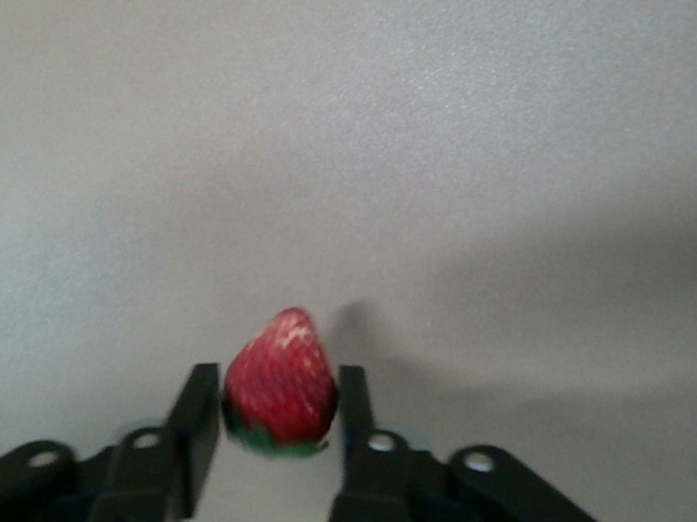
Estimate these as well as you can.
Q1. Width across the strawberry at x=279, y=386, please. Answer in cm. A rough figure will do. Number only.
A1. 3

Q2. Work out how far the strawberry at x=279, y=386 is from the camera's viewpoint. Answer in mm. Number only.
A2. 144

